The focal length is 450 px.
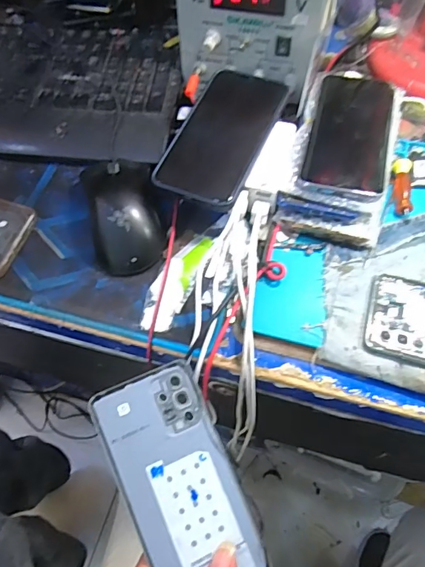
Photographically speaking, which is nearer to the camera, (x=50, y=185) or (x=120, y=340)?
(x=120, y=340)

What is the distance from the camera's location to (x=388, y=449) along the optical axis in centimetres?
45.2

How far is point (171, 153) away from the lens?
0.416 metres

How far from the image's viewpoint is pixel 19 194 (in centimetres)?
45.9

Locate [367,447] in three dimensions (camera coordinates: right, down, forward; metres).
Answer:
(0.158, 0.167, 0.454)

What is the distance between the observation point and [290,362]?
1.194 ft

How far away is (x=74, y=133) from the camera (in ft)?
1.559

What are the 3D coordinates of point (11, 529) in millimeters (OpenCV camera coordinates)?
(-249, 305, 548)

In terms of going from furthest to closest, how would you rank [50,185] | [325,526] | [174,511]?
[325,526]
[50,185]
[174,511]

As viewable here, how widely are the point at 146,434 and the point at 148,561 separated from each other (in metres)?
0.078

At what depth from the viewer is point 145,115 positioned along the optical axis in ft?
1.555

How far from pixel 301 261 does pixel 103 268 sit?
0.179 meters

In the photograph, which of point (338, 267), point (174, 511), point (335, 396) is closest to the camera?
point (174, 511)

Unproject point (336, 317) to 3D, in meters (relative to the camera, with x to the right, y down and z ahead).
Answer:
(0.103, 0.028, 0.371)

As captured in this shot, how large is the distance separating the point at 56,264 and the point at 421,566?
52.5 cm

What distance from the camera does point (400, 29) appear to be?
0.510 metres

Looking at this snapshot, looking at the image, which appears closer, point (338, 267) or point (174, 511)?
point (174, 511)

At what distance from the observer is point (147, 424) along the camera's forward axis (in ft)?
1.000

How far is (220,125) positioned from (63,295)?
0.215m

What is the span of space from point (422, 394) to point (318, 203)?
0.581 ft

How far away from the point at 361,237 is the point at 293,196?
0.232ft

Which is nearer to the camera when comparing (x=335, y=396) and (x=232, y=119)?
(x=335, y=396)

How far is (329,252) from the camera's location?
403mm
